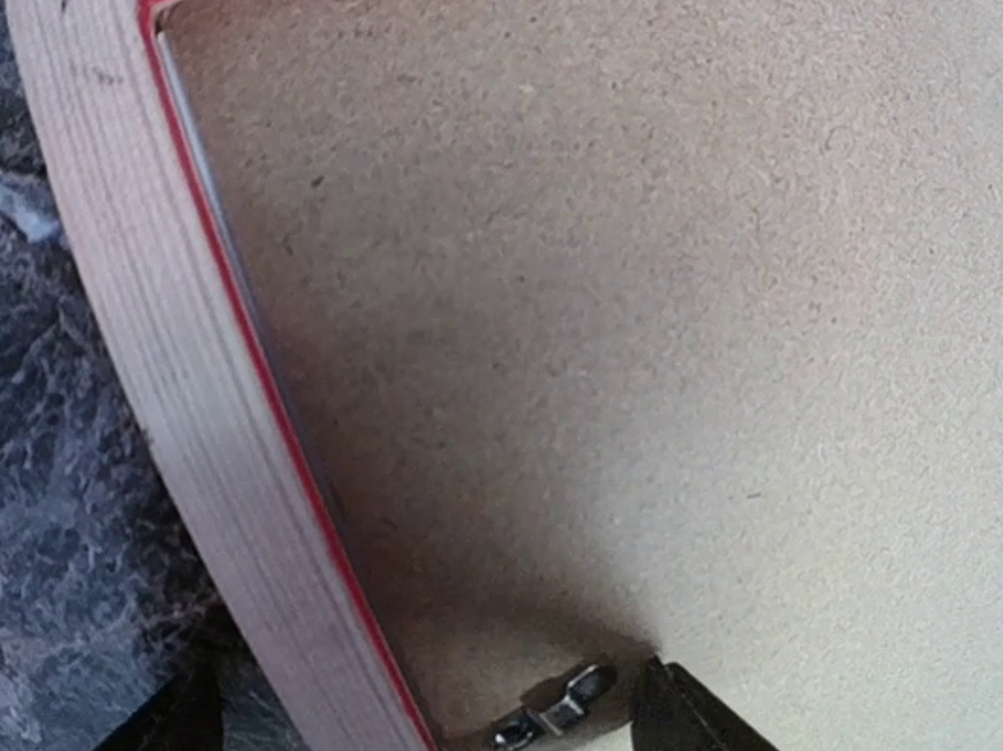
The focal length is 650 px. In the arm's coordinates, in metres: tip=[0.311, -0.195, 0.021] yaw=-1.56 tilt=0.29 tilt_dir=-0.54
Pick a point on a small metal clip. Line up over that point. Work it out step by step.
Small metal clip: at (573, 693)
Where the gripper would land: (428, 707)
Gap right in the image ≈ 0.023 m
Gap up in the image ≈ 0.001 m
Image right, in the arm's axes = (cos(yaw), sin(yaw)) = (cos(-1.56), sin(-1.56)) = (0.011, -1.000)
Image up, in the arm's axes = (-sin(yaw), cos(yaw)) = (1.000, 0.011)
Move = gap right * image right + gap up * image up = 0.023 * (0.011, -1.000) + 0.001 * (1.000, 0.011) = (0.001, -0.023) m
Target = tip + move = (0.311, -0.195) + (0.001, -0.023) = (0.312, -0.218) m
Length of the move = sqrt(0.001^2 + (-0.023)^2) = 0.023 m
Lined up already (within 0.02 m)? 0.023 >= 0.02, so no
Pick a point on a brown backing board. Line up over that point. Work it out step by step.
Brown backing board: at (631, 223)
Where the gripper would land: (428, 707)
Gap right in the image ≈ 0.027 m
Gap up in the image ≈ 0.073 m
Image right, in the arm's axes = (cos(yaw), sin(yaw)) = (cos(-1.56), sin(-1.56)) = (0.011, -1.000)
Image up, in the arm's axes = (-sin(yaw), cos(yaw)) = (1.000, 0.011)
Move = gap right * image right + gap up * image up = 0.027 * (0.011, -1.000) + 0.073 * (1.000, 0.011) = (0.073, -0.026) m
Target = tip + move = (0.311, -0.195) + (0.073, -0.026) = (0.384, -0.221) m
Length of the move = sqrt(0.073^2 + (-0.026)^2) = 0.077 m
Lined up already (within 0.02 m)? 0.077 >= 0.02, so no
